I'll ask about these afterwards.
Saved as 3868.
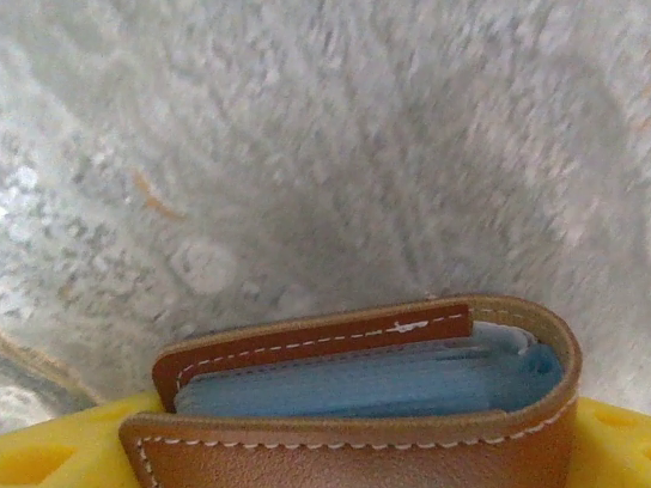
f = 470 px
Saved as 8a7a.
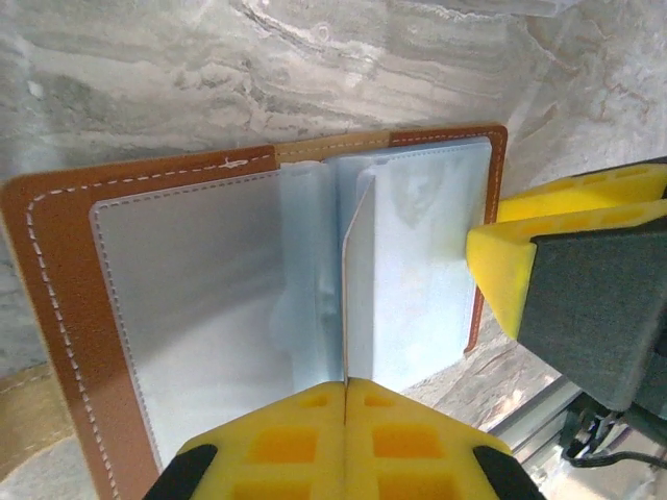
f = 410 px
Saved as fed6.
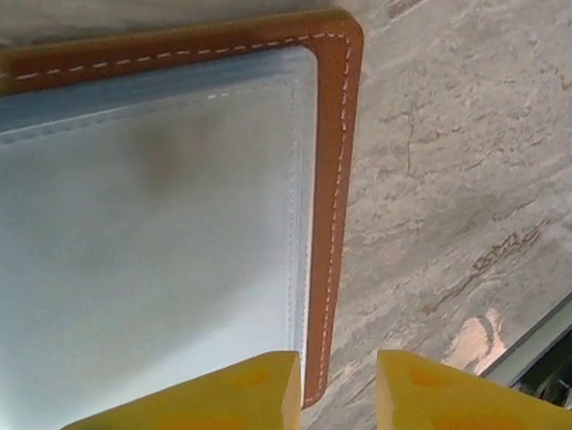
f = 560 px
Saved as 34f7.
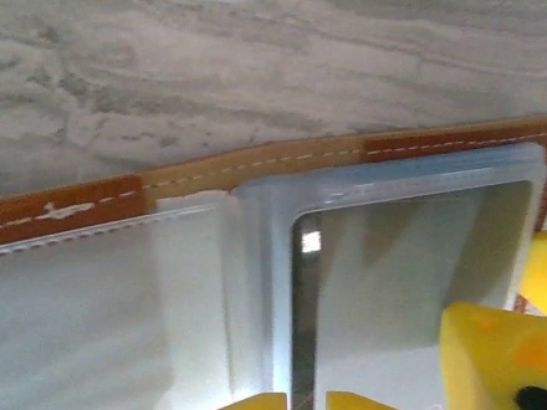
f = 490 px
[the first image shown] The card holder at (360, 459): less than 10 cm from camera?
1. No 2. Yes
2
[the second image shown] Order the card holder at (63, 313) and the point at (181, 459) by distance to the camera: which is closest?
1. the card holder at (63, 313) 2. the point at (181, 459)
2
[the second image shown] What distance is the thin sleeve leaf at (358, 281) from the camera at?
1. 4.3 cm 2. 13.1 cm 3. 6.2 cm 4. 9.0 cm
2
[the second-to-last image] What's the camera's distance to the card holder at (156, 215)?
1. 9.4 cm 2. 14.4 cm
1
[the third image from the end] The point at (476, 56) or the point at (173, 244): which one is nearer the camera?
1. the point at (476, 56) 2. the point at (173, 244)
2
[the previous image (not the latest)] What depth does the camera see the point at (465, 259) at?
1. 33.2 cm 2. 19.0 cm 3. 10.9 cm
2
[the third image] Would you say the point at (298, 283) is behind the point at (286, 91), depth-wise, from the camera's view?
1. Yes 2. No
1
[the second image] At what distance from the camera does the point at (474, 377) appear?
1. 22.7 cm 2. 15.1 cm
1
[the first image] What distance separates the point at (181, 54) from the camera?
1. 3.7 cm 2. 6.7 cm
2
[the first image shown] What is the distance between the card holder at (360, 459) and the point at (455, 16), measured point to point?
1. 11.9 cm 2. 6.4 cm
2
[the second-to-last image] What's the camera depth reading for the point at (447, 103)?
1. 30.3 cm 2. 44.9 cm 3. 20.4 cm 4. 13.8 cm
4
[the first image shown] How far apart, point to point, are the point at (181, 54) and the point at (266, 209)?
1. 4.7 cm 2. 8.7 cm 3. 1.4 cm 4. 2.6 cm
4
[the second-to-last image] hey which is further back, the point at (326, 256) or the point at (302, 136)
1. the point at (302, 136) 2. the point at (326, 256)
2
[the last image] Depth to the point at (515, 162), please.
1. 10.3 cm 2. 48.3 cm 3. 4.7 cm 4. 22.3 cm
1
